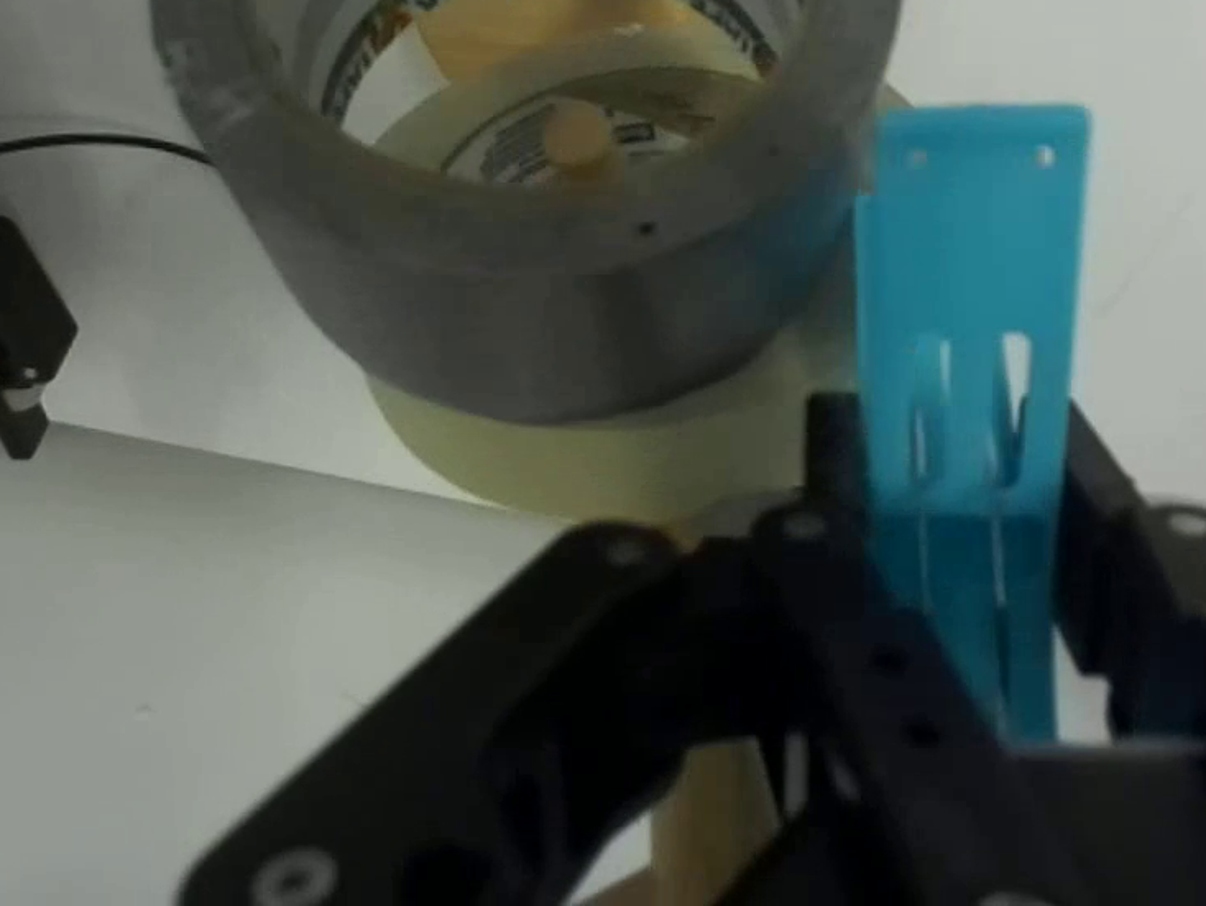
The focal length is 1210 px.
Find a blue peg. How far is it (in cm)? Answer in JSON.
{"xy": [975, 280], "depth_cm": 13.8}
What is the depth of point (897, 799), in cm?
8.0
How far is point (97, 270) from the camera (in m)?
0.480
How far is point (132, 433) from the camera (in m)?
0.543
